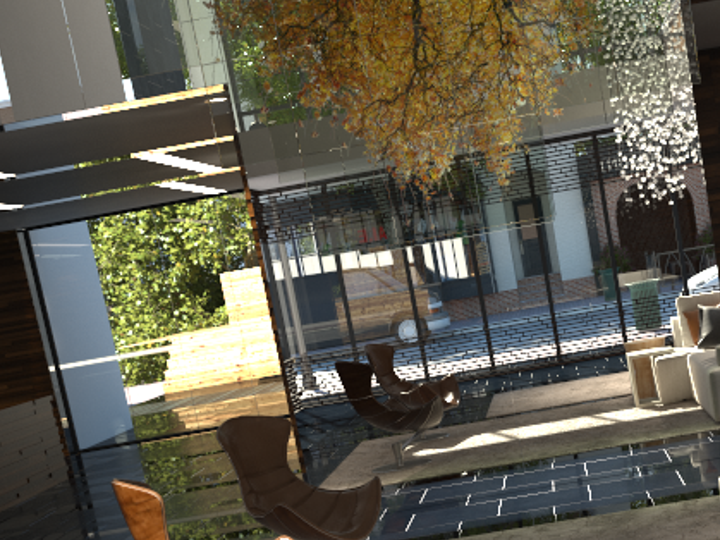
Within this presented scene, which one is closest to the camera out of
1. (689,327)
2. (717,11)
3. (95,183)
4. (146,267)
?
(689,327)

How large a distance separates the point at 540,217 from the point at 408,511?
86.4 inches

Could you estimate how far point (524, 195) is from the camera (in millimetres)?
8549

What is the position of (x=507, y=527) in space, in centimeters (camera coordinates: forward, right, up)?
(828, 83, -143)

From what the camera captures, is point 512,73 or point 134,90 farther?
point 134,90

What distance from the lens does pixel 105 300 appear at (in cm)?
1919

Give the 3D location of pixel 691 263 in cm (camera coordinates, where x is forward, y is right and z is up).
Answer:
(933, 207, 5)

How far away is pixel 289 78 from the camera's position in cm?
870

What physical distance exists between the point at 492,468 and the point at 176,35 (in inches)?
126

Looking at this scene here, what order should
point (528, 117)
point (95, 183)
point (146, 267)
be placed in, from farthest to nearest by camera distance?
point (146, 267)
point (95, 183)
point (528, 117)

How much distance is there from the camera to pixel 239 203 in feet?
62.2

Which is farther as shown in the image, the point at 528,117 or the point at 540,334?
the point at 540,334

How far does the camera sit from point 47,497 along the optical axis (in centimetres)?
1440

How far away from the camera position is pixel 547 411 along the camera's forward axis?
9.46 meters

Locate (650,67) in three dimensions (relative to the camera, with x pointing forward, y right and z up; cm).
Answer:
(845, 161, 109)

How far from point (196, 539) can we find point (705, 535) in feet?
13.6

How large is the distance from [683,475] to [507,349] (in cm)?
139

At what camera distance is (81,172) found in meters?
13.6

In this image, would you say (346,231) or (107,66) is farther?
(107,66)

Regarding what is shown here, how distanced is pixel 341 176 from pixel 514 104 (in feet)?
3.44

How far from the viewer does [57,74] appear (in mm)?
9811

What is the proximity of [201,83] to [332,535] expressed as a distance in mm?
3625

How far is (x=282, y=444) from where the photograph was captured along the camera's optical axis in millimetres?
7742
